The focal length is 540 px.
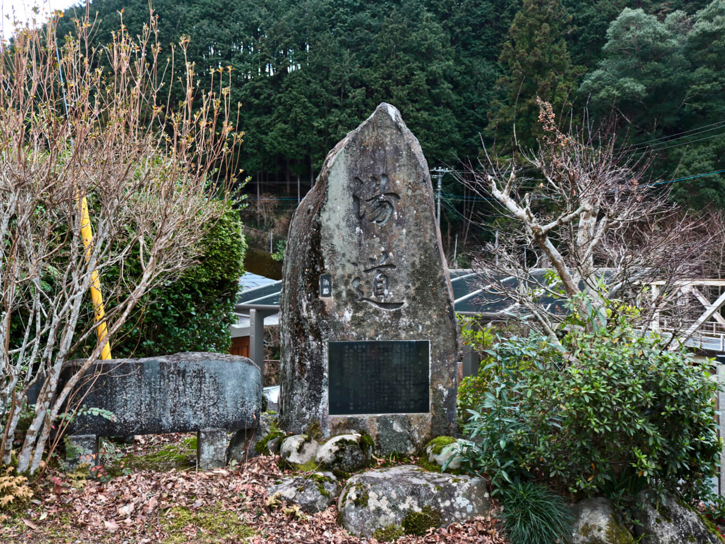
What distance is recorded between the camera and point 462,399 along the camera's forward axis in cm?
618

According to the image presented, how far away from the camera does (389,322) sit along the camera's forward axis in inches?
216

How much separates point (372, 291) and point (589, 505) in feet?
8.82

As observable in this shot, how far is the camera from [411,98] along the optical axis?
86.2ft

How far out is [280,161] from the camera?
31.4 meters

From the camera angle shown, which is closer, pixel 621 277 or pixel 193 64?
pixel 193 64

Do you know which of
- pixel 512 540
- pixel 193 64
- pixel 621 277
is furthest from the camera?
pixel 621 277

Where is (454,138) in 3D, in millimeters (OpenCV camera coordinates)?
(4513, -6522, 26188)

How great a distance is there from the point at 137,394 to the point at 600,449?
159 inches

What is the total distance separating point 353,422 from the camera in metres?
5.41

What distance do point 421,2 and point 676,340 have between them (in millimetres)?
29521

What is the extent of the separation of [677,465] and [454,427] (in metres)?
2.05

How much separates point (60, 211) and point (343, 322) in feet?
9.83

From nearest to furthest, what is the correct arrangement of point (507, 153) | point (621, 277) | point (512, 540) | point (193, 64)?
point (512, 540) < point (193, 64) < point (621, 277) < point (507, 153)

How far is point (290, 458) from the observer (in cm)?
509

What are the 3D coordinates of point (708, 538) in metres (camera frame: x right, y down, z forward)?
(2.84, 2.18, 4.40)

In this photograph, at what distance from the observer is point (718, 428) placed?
4.80m

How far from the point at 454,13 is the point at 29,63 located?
30.0 m

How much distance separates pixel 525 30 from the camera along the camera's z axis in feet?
80.1

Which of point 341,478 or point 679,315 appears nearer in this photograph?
point 341,478

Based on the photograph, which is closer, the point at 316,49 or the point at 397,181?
the point at 397,181

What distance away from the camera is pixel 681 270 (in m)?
8.13

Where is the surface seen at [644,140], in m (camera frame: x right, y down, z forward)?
(12.07, -5.62, 22.99)
